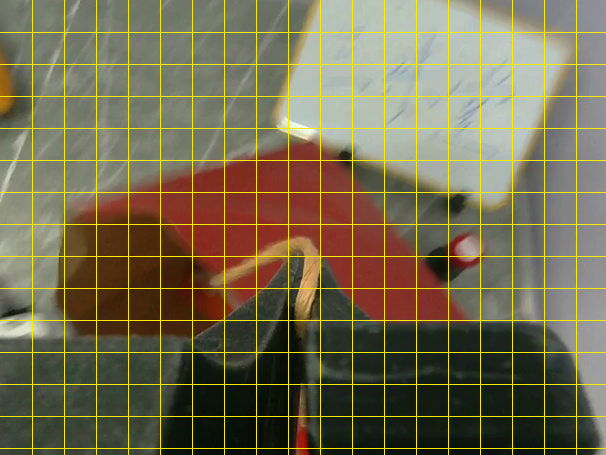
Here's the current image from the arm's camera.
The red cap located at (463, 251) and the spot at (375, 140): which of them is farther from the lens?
the spot at (375, 140)
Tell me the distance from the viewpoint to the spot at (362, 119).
Depth: 50.8 cm.
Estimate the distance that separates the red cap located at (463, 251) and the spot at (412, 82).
My estimate is 20.5 cm.
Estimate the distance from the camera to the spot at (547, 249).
Its depth is about 53.6 cm.
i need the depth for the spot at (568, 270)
I'd estimate 49.8 cm.
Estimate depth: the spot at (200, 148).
It's roughly 52.7 cm from the lens.
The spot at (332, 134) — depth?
Around 51.3 cm.
